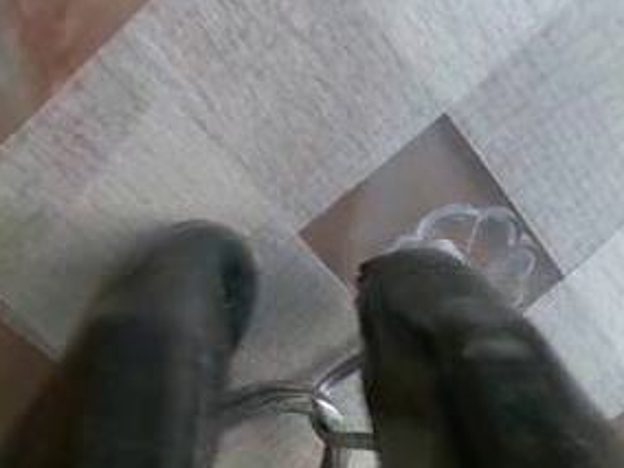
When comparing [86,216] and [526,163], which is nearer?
[86,216]

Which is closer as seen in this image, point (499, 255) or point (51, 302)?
point (51, 302)

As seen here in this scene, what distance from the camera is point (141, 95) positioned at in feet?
0.31

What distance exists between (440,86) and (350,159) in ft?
0.04

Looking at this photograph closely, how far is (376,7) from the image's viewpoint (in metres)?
0.10

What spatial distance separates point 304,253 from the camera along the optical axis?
0.364 feet

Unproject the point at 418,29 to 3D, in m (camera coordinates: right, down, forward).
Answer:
(0.012, -0.023, 0.103)

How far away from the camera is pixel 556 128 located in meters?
0.12

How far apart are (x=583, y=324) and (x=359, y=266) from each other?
4.2cm

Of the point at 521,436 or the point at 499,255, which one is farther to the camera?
the point at 499,255

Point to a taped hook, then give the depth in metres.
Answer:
[471, 242], 0.120 metres

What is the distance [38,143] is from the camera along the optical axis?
0.09 meters

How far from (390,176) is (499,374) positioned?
0.04 m

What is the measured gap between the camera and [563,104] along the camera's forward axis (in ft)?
0.38

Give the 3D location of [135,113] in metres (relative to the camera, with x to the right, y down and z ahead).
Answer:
(-0.019, -0.013, 0.095)

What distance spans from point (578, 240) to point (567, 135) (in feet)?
0.06

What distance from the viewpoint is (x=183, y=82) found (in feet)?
0.31

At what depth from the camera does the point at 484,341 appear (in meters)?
0.09
